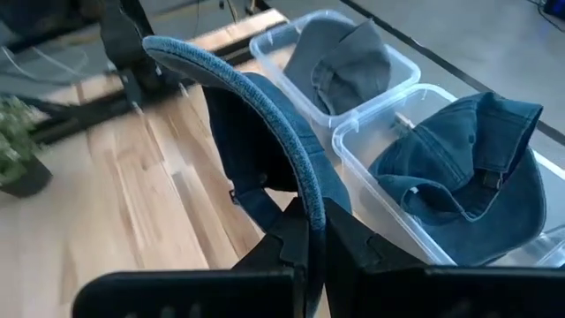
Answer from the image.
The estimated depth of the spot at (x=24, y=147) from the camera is 45.7 cm.
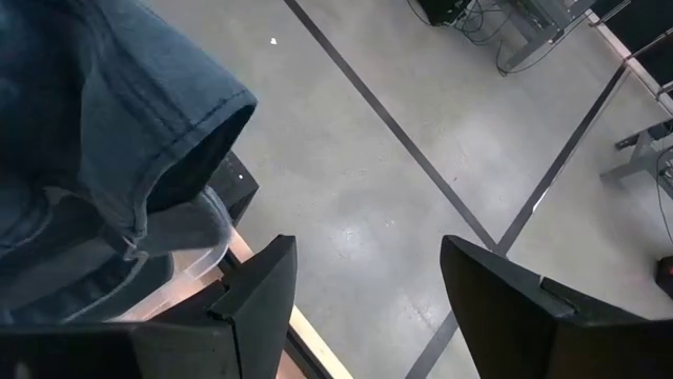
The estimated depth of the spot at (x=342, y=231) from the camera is 147.4 cm.
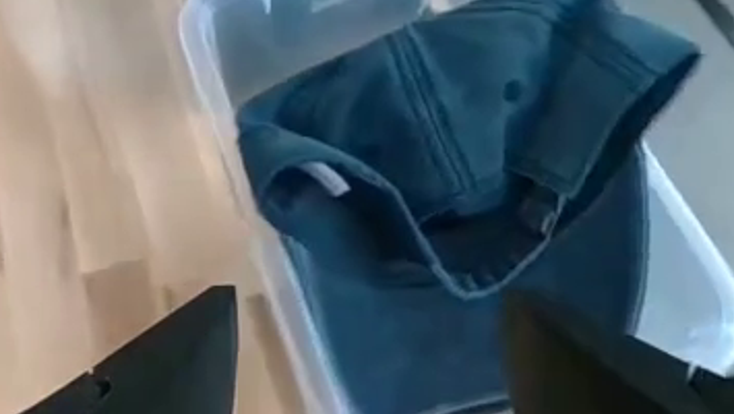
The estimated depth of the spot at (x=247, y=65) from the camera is 37.0 cm.
